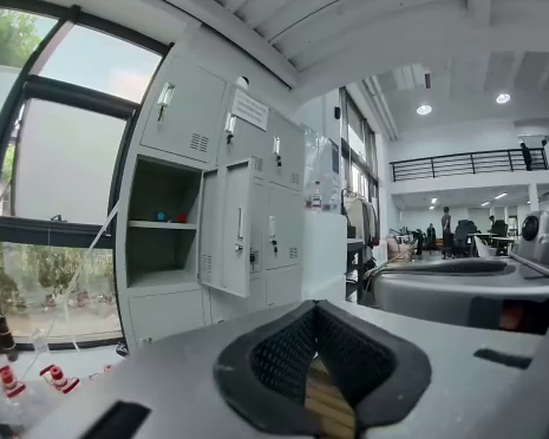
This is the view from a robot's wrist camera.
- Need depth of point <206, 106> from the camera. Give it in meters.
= 0.7
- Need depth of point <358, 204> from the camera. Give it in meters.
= 2.4
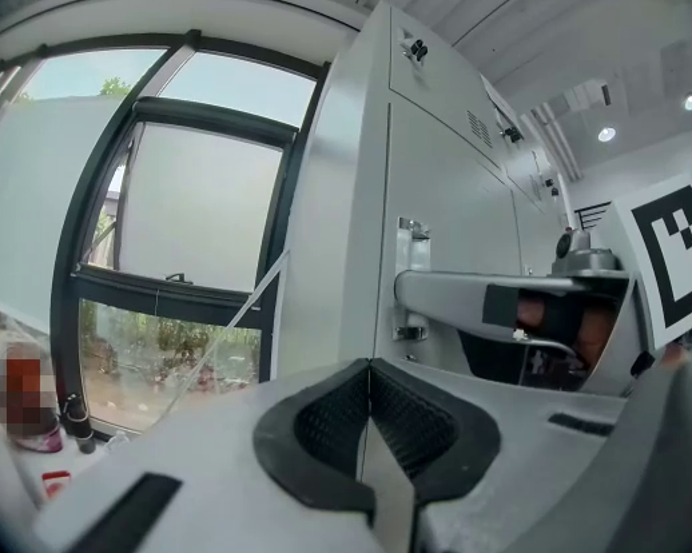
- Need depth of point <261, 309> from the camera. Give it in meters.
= 0.7
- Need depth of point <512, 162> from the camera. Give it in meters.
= 0.3
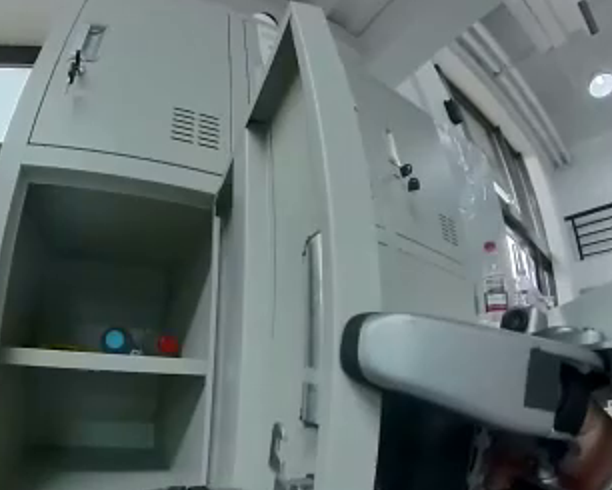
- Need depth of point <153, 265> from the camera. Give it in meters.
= 0.6
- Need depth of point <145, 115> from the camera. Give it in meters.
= 0.4
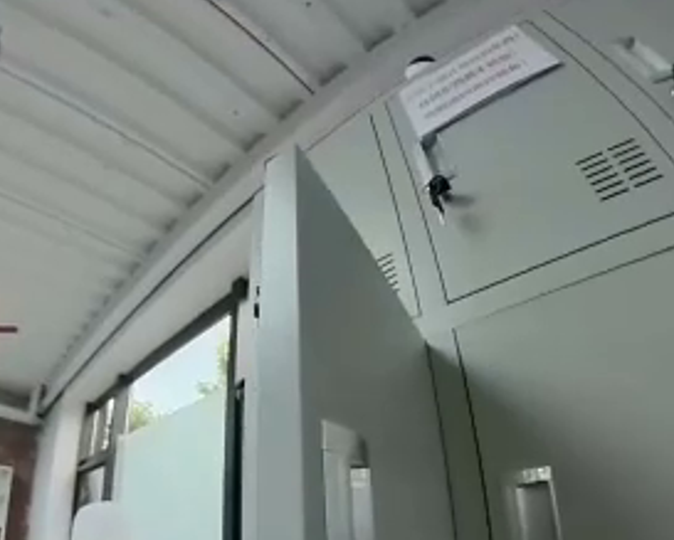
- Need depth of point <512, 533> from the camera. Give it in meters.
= 0.2
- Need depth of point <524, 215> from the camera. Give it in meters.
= 0.4
